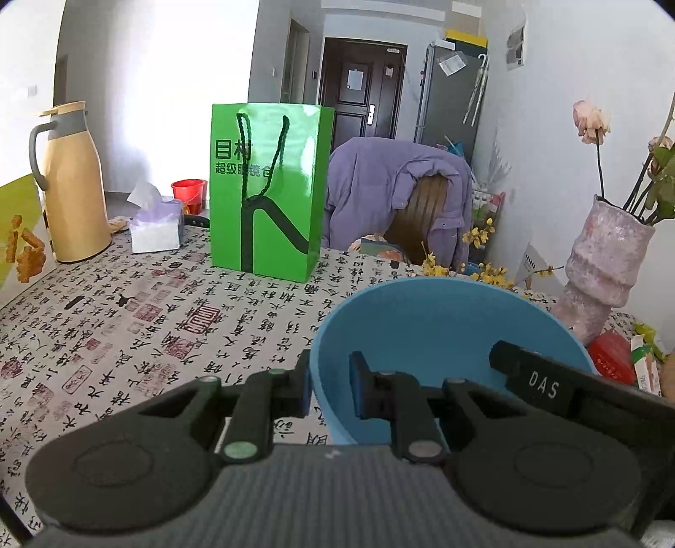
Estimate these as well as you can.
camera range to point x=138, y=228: 52.7 cm
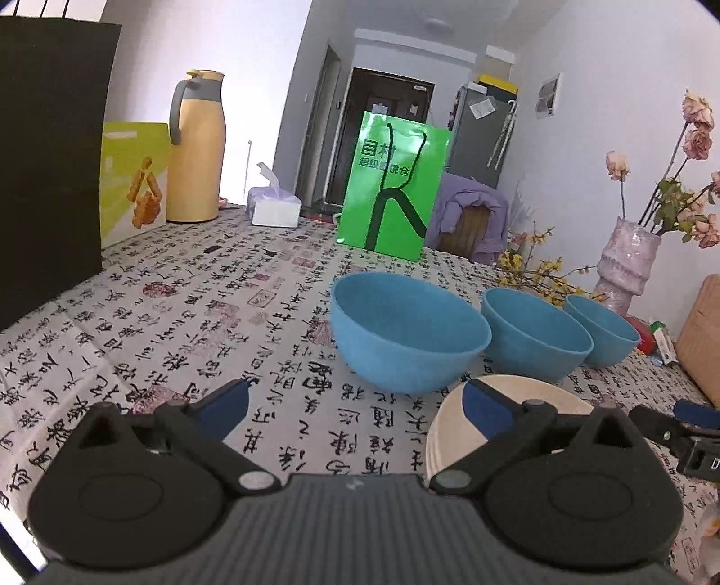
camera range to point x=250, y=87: 251.7 cm
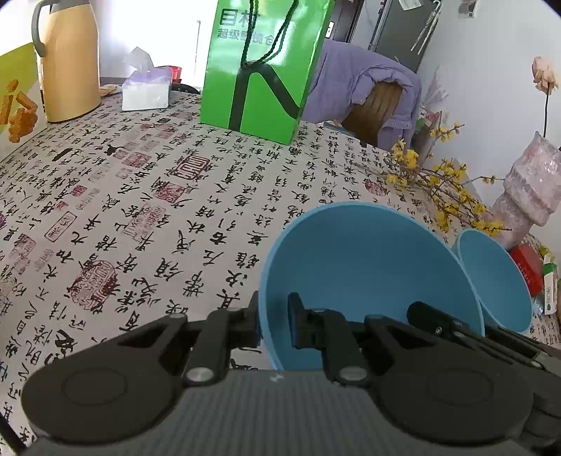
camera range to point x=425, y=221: 39.0 cm
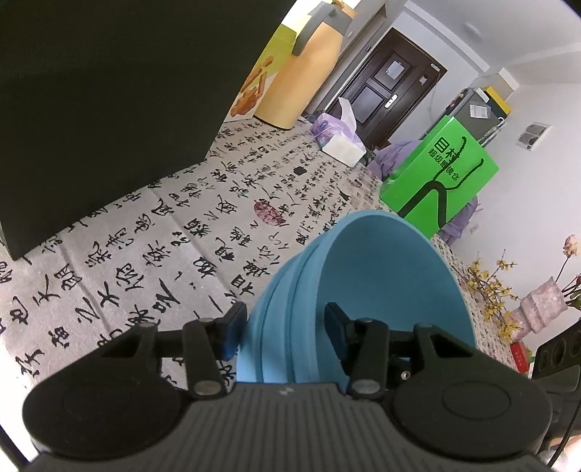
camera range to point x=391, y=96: 421.8 cm
